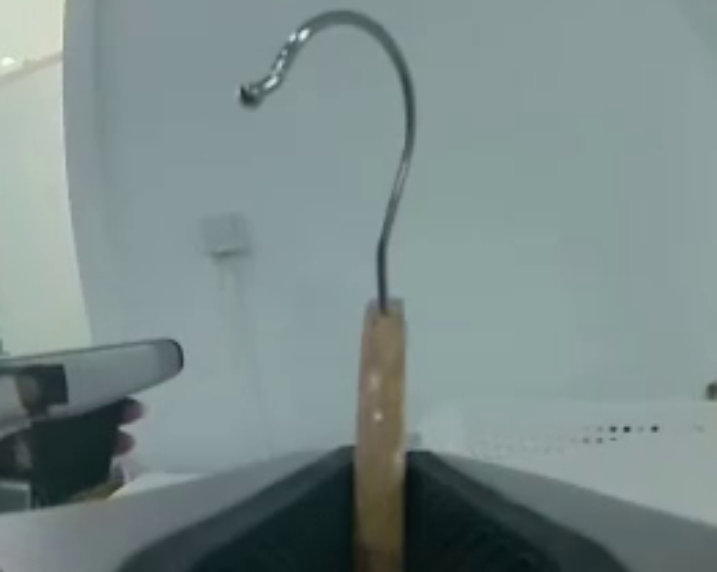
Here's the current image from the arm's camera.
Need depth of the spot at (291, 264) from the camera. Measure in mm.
The distance between the lens and the spot at (291, 264) is 849 millimetres.
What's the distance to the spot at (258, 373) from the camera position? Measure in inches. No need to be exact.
The spot at (258, 373) has a depth from the camera of 35 inches.
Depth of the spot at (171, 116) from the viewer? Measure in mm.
In this image, the depth of the spot at (171, 116) is roughly 821 millimetres.
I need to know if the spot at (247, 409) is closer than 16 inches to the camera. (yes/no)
no
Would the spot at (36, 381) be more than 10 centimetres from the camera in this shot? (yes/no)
yes
